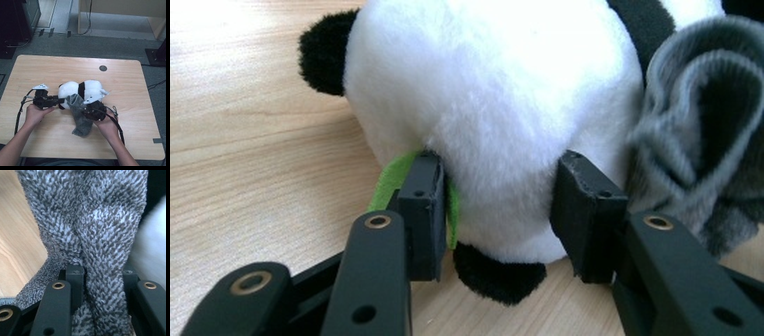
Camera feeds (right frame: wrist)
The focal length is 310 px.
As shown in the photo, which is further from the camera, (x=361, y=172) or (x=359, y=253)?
(x=361, y=172)

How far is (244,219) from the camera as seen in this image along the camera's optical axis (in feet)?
0.395

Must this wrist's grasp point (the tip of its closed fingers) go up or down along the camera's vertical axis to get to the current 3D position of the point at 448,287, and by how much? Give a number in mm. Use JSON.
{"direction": "down", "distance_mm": 49}

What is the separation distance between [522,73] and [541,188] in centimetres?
3.4

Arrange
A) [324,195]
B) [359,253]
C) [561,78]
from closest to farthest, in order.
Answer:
[359,253] → [561,78] → [324,195]

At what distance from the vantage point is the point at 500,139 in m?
0.087

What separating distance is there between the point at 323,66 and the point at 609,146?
0.107 metres

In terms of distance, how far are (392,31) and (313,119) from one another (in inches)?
3.56

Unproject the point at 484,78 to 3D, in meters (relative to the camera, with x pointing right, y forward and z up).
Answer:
(0.005, 0.084, 0.025)

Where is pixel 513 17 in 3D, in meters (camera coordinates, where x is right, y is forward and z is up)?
(0.013, 0.086, 0.043)

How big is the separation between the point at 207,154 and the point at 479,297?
0.443 ft

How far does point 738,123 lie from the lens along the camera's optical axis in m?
0.103

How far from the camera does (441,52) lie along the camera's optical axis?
0.282 feet

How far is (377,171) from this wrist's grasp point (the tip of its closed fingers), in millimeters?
72

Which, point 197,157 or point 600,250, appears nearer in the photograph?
point 600,250

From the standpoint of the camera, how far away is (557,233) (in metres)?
0.093

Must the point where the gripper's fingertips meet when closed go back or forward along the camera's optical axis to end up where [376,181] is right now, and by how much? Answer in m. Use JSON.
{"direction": "forward", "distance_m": 0.042}

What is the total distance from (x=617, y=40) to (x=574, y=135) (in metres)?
0.036

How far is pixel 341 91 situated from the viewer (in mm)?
127

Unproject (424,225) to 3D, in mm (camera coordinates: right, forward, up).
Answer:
(-11, 76, -14)

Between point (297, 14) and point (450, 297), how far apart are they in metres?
0.193

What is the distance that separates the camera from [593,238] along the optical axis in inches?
2.89

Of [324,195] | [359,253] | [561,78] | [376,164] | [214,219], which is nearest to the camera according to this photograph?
[359,253]

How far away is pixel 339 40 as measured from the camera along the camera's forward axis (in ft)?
0.361

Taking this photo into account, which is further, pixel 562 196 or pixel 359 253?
pixel 562 196

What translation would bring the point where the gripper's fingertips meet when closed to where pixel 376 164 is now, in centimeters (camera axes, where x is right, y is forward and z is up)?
(-5.7, 4.7, 0.9)

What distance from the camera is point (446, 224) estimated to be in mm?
98
